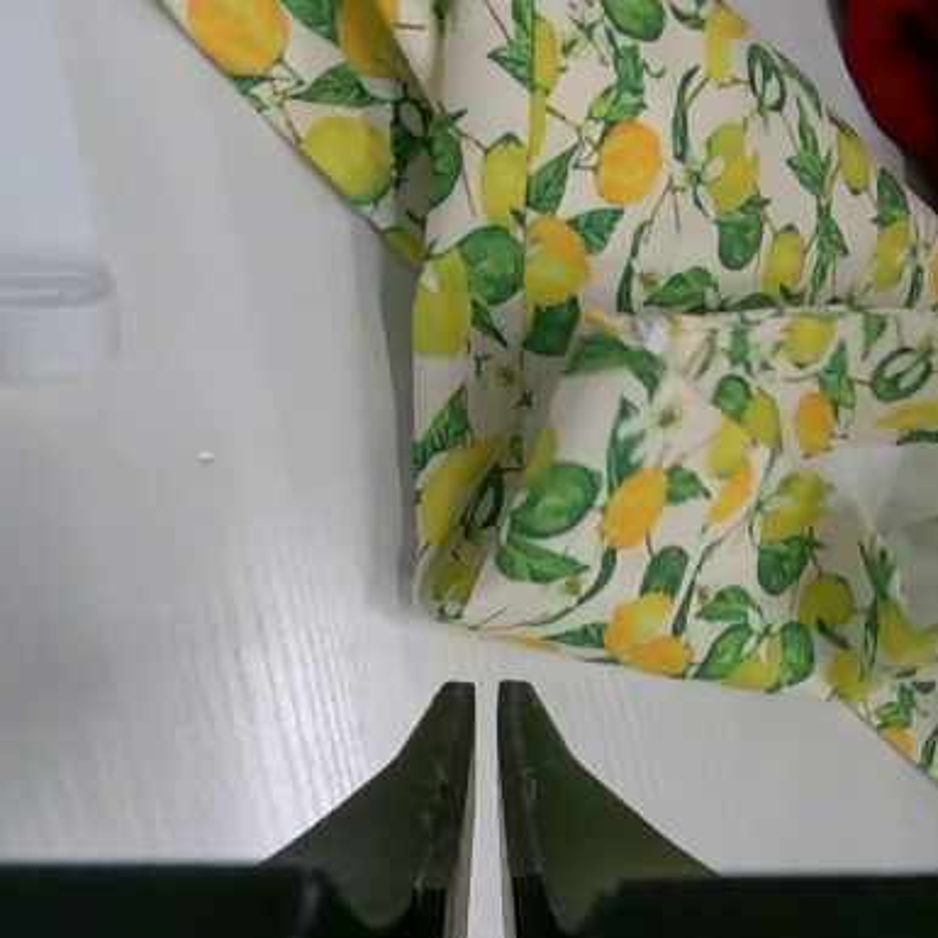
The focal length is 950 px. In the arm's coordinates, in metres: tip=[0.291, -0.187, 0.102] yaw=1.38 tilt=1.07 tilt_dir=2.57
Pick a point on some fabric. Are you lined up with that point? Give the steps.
Fabric: pixel (651, 512)
Spot straight below the gripper: (273, 667)
Offset right in the image ~ 0.083 m
Offset up in the image ~ 0.037 m
Image right, in the arm's axes = (cos(yaw), sin(yaw)) = (cos(1.38), sin(1.38)) = (0.190, 0.982)
Image up, in the arm's axes = (-sin(yaw), cos(yaw)) = (-0.982, 0.190)
Move = offset right * image right + offset up * image up = 0.083 * (0.190, 0.982) + 0.037 * (-0.982, 0.190) = (-0.021, 0.089) m
Target = tip + move = (0.291, -0.187) + (-0.021, 0.089) = (0.270, -0.098) m
Length of the move = sqrt((-0.021)**2 + 0.089**2) = 0.091 m
Lined up (within 0.02 m)? 0.091 >= 0.02, so no
